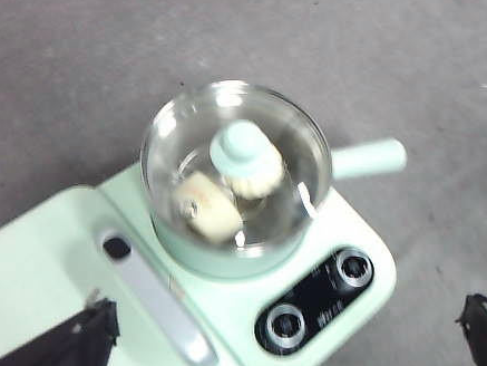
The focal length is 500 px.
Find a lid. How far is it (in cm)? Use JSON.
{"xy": [236, 169], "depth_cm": 38.9}
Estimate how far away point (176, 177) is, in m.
0.419
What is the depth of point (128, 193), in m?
0.482
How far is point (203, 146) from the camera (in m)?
0.436
